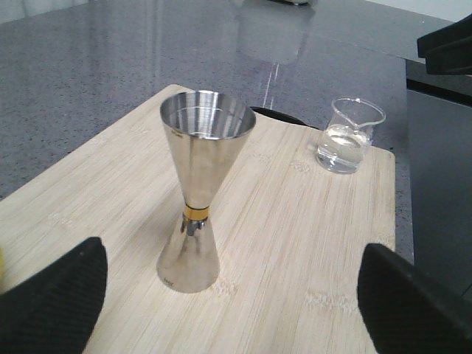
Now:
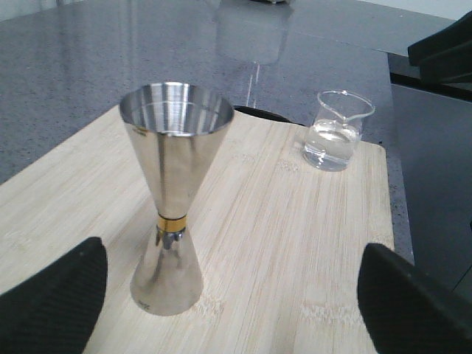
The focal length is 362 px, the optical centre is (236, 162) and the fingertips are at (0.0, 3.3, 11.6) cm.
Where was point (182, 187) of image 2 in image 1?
[207, 182]
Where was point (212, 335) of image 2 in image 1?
[226, 311]
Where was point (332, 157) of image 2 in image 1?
[343, 160]
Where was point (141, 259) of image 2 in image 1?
[168, 242]
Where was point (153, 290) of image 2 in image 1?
[177, 270]
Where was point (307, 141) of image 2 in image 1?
[320, 145]
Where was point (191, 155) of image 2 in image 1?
[217, 155]
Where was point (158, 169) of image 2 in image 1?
[189, 166]
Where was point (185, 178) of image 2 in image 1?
[211, 174]
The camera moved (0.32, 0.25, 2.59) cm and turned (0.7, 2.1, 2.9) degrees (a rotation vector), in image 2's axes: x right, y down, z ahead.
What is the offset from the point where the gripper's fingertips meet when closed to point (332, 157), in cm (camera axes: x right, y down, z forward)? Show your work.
Same point in image 1: (343, 160)
Lens distortion: small
Without the rotation = (343, 160) rotated by (-0.7, -2.1, -2.9) degrees = (329, 159)
Disparity in x = 329 - 332 = -3 px, too small to triangulate
Estimated depth ≈ 33.3 cm
Right of the camera = (x - centre x) × depth / focal length = (332 - 236) × 33.3 / 362 = 8.8 cm
Down from the camera = (y - centre y) × depth / focal length = (157 - 162) × 33.3 / 362 = -0.5 cm
Offset = (right, down, depth) - fingertips = (8.8, -0.5, 33.3) - (0.0, 3.3, 11.6) = (8.8, -3.8, 21.7) cm
Is that point where the fingertips would close? no
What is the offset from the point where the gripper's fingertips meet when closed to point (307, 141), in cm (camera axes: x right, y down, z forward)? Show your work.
Same point in image 1: (320, 145)
Lens distortion: small
Without the rotation = (320, 145) rotated by (-0.7, -2.1, -2.9) degrees = (305, 146)
Disparity in y = 146 - 141 = 5 px, too small to triangulate
Estimated depth ≈ 34.3 cm
Right of the camera = (x - centre x) × depth / focal length = (307 - 236) × 34.3 / 362 = 6.7 cm
Down from the camera = (y - centre y) × depth / focal length = (141 - 162) × 34.3 / 362 = -2.0 cm
Offset = (right, down, depth) - fingertips = (6.7, -2.0, 34.3) - (0.0, 3.3, 11.6) = (6.7, -5.3, 22.7) cm
Is that point where the fingertips would close? no
